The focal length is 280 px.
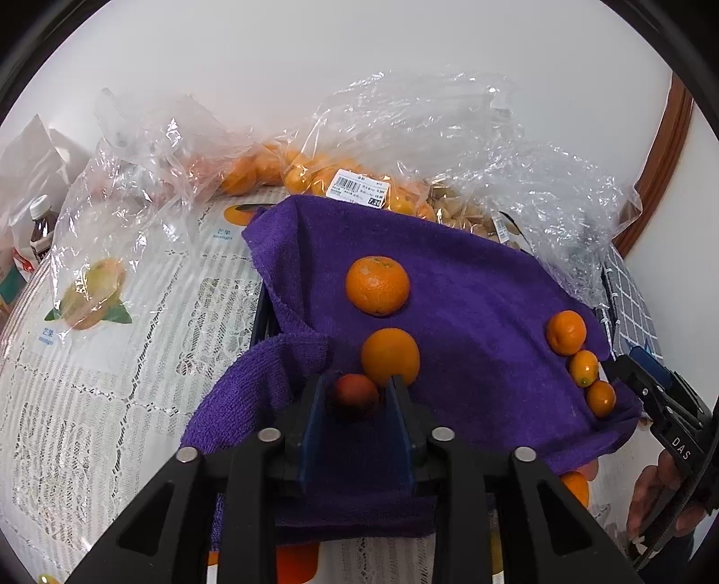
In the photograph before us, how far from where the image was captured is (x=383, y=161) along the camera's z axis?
273 mm

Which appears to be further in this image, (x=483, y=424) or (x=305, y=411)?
(x=483, y=424)

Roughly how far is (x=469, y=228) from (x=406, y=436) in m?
0.257

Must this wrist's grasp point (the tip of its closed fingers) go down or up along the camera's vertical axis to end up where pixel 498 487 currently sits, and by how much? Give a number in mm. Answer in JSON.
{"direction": "down", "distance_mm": 18}

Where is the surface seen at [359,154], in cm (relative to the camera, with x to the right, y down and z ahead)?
(0.4, -17.3, 26.7)

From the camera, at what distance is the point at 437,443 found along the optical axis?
2.87 inches

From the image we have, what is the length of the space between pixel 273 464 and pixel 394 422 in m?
0.044

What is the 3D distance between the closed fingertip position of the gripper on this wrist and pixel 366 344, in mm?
23

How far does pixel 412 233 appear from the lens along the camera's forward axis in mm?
226

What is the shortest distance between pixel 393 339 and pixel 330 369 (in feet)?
0.127

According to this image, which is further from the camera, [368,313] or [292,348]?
[368,313]

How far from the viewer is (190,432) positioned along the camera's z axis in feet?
0.280

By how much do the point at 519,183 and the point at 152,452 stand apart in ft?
1.339

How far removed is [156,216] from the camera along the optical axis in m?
0.154

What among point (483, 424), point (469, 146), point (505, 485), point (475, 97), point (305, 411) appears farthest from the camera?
point (469, 146)

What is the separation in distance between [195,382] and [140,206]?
0.142m

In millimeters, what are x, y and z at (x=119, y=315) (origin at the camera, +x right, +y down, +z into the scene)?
(-155, 2, 132)

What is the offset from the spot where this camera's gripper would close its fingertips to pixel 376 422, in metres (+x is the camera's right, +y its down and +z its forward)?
(0.011, 0.022, 0.005)

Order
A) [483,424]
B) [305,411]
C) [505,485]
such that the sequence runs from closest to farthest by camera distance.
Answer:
[505,485]
[305,411]
[483,424]

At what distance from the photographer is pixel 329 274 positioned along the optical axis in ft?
0.647

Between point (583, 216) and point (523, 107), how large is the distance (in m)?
0.194

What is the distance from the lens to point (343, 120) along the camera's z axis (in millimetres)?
251

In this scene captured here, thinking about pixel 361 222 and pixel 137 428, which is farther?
pixel 361 222

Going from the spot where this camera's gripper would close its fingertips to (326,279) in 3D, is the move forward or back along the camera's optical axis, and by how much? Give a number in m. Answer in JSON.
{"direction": "forward", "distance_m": 0.063}

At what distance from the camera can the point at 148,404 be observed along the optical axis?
0.355 ft

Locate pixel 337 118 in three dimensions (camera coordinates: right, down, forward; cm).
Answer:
(-2.0, -21.3, 24.8)

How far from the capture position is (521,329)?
0.711ft
